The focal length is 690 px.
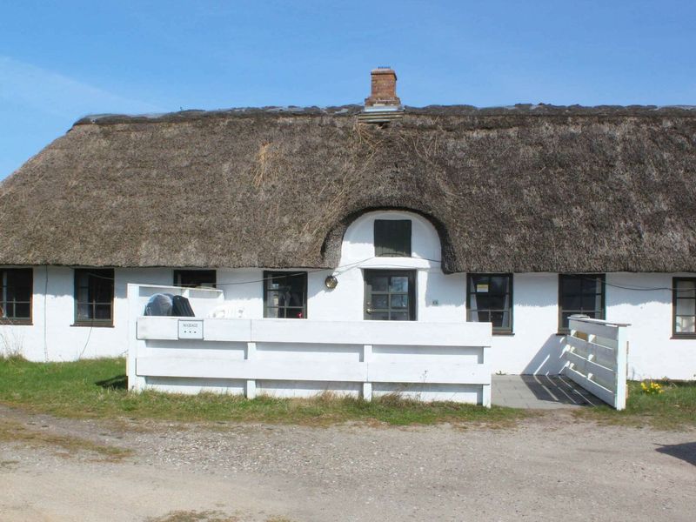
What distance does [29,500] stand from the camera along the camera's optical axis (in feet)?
17.1

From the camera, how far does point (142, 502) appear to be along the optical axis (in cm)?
523

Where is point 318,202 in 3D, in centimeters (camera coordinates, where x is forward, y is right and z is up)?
(1302, -55, 111)

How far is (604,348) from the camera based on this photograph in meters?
9.77

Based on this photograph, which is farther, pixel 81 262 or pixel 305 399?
pixel 81 262

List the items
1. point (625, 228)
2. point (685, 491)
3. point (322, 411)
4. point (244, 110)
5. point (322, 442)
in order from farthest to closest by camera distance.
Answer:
point (244, 110) > point (625, 228) > point (322, 411) > point (322, 442) > point (685, 491)

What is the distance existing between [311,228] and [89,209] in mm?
4658

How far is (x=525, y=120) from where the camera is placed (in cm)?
1429

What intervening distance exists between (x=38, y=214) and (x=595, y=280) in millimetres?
10882

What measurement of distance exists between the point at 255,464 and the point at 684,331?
956 cm

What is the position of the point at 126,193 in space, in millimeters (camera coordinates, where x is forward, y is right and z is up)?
(13953, -4499, 1370)

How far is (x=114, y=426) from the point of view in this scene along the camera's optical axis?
7891 millimetres

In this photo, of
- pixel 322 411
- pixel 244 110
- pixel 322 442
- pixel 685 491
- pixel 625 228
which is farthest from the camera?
pixel 244 110

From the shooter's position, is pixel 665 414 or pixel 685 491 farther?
pixel 665 414

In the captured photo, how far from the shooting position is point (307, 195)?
43.3 feet

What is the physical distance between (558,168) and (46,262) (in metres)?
9.94

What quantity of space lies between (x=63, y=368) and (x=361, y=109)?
7949mm

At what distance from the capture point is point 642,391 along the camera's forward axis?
35.1ft

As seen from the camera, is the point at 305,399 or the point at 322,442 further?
the point at 305,399

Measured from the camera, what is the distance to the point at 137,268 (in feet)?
43.8

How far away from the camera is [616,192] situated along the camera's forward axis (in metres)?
12.8

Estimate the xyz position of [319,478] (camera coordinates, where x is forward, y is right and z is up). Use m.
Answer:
(6.01, -0.25, -1.90)

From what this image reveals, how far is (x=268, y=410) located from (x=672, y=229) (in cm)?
799
